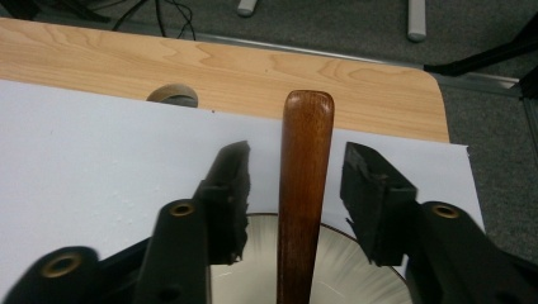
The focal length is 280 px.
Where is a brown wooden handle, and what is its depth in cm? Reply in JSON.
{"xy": [308, 109], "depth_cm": 7.5}
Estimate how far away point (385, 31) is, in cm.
124.0
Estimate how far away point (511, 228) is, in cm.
87.5
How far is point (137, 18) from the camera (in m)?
1.250
